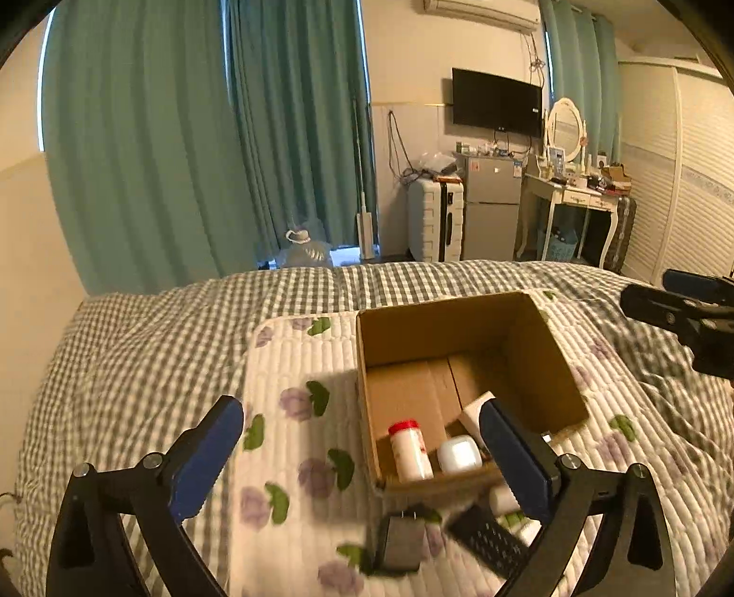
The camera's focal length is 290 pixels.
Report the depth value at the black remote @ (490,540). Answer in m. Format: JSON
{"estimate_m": 0.197}
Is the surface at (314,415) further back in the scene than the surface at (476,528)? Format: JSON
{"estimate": true}
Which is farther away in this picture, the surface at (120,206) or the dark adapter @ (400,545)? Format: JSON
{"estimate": "surface at (120,206)"}
